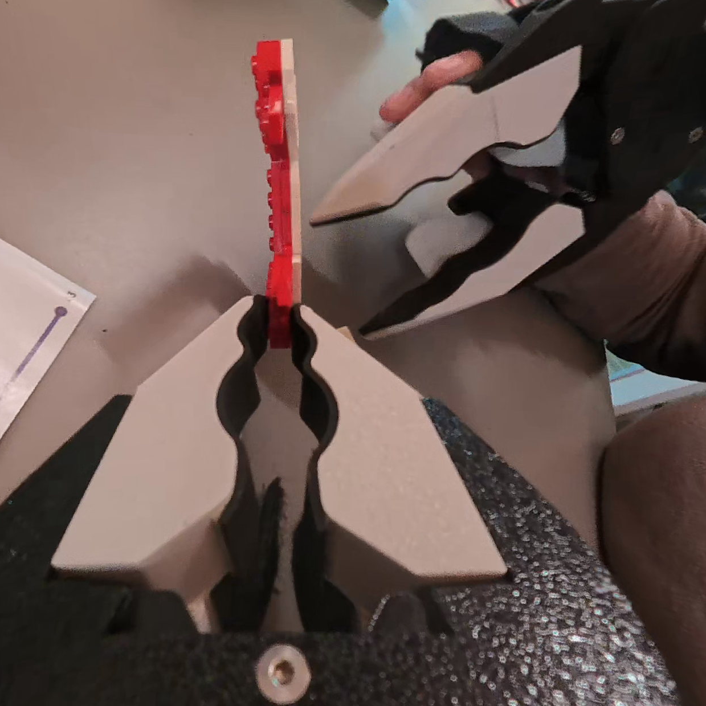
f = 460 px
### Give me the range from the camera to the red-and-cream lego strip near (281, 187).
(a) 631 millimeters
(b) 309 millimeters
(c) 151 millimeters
c

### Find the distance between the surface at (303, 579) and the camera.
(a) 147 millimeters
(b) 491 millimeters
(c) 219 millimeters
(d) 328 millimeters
a

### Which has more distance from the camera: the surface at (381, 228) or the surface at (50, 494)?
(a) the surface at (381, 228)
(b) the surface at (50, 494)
a

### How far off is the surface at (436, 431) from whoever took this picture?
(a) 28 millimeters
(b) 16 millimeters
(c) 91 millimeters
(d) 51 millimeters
c

